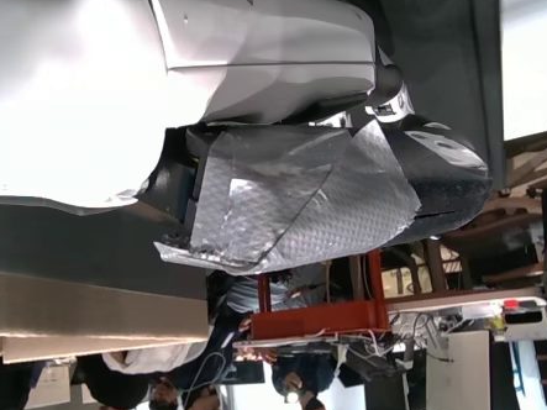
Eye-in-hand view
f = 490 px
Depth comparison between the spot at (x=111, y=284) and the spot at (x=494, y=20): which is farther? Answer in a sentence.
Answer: Checking the spot at (x=111, y=284) against the spot at (x=494, y=20), the farther from the camera turns out to be the spot at (x=111, y=284).
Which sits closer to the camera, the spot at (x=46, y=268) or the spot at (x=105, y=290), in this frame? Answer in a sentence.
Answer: Of the spot at (x=46, y=268) and the spot at (x=105, y=290), nearest the camera position is the spot at (x=46, y=268).
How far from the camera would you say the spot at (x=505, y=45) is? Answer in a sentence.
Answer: As far as I can tell, the spot at (x=505, y=45) is 17.4 cm from the camera.
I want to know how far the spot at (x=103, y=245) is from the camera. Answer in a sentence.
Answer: From the lens, the spot at (x=103, y=245) is about 19.0 cm away.
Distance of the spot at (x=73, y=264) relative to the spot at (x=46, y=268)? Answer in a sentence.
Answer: The real-world distance between the spot at (x=46, y=268) and the spot at (x=73, y=264) is approximately 1.2 cm.
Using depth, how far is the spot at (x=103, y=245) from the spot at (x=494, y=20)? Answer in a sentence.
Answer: The vector from the spot at (x=103, y=245) to the spot at (x=494, y=20) has a length of 15.6 cm.
